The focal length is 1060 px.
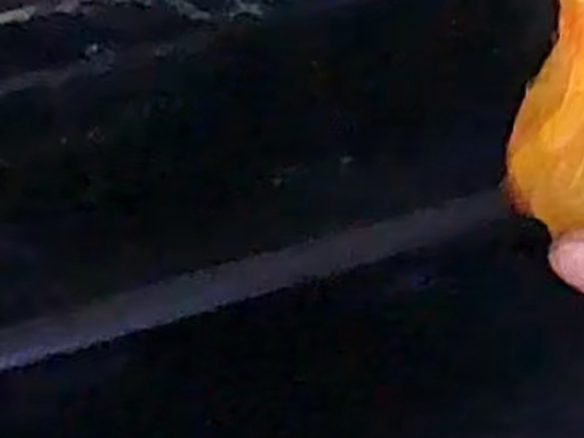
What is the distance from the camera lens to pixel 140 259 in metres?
0.401

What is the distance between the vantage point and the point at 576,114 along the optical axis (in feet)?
0.727

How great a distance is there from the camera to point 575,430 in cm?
57.3

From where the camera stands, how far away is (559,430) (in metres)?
0.574

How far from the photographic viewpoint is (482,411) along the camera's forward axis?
0.590m

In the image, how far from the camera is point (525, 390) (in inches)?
22.93

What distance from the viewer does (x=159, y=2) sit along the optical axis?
427mm
